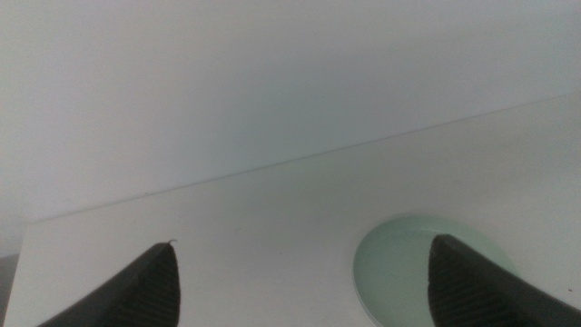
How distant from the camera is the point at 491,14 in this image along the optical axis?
628mm

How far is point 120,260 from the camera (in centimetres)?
54.0

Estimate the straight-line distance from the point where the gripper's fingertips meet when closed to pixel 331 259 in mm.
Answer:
412

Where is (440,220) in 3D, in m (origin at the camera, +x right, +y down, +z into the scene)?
(0.197, 0.074, 0.556)

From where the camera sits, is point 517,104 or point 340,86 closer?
point 340,86

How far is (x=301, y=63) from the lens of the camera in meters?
0.575

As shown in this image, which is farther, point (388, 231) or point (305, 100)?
point (305, 100)

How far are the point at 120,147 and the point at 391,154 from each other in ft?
1.356

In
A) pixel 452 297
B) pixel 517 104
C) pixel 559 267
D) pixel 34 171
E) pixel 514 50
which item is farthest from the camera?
pixel 517 104

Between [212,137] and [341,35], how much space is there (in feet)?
0.767

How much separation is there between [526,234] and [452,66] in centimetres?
28.7

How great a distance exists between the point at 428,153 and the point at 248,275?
1.166 ft

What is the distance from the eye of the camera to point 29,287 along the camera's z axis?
518 millimetres

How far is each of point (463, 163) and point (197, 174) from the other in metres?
0.416

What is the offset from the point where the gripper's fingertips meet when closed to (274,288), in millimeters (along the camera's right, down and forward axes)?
(-28, 118, 372)

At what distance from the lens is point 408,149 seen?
0.683m

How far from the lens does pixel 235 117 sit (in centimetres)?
59.6

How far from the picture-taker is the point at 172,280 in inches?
4.44

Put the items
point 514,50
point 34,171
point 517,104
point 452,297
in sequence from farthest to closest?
point 517,104, point 514,50, point 34,171, point 452,297

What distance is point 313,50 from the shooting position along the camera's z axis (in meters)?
0.569

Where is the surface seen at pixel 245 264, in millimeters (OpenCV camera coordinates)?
(-62, 125, 519)

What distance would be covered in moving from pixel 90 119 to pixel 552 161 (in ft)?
2.204

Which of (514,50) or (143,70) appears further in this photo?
(514,50)

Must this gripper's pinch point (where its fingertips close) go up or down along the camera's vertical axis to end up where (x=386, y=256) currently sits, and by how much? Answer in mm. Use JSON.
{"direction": "down", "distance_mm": 85}

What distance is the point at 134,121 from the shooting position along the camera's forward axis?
0.550m

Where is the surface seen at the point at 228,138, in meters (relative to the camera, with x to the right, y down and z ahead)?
(-0.100, -0.041, 0.614)

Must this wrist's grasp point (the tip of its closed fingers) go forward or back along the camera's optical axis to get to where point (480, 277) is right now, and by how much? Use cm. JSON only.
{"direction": "back", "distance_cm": 2.8}
